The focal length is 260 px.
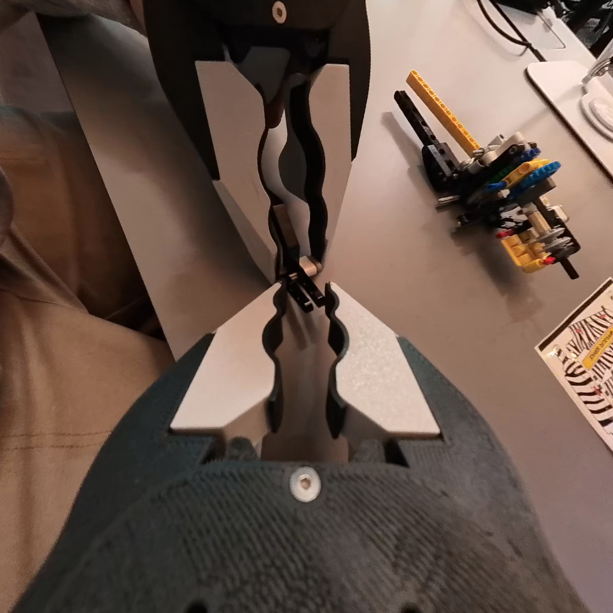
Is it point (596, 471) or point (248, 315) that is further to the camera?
point (596, 471)

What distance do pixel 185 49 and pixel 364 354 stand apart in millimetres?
128

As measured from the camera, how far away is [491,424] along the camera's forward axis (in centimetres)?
17.0

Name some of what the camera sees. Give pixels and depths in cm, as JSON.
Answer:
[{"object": "colourful lego assembly", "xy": [507, 185], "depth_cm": 19.3}, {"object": "smooth grey worktop", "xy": [398, 298], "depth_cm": 18.3}]

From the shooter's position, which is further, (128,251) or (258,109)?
(128,251)

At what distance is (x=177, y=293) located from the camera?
5.72 inches

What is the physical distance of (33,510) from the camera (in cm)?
12.7

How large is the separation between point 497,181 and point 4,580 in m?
0.37

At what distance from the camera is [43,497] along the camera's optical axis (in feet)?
0.43

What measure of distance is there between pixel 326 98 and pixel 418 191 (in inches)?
5.28

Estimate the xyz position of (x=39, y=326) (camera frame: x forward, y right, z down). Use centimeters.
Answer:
(16.3, -16.9, 1.3)

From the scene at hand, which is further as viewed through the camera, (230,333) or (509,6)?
(509,6)

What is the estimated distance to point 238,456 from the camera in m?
0.06

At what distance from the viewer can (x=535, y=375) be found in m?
0.19

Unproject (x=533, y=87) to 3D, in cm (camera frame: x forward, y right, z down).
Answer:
(34.3, 30.3, -29.3)

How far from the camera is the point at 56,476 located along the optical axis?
0.444ft

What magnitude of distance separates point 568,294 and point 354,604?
0.996 feet

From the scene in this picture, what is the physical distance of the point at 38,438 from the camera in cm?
13.8
